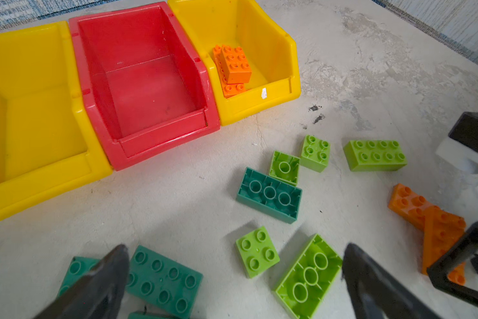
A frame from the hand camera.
[request] Within the frame, could more equal-width items be lined up side by side to the left of the orange lego at (410, 205) than to its right?
[reply] Yes
[request] To separate the orange lego at (410, 205) from the gripper, is it good advice to move the orange lego at (410, 205) toward the camera image's right?
[reply] Yes
